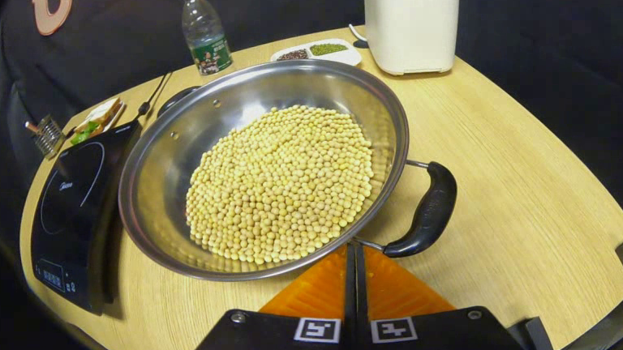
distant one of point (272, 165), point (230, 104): Point (230, 104)
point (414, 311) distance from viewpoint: 80 millimeters
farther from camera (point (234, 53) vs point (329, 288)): Point (234, 53)
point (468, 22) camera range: 563 millimeters
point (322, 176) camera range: 217 millimeters
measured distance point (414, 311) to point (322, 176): 152 millimeters
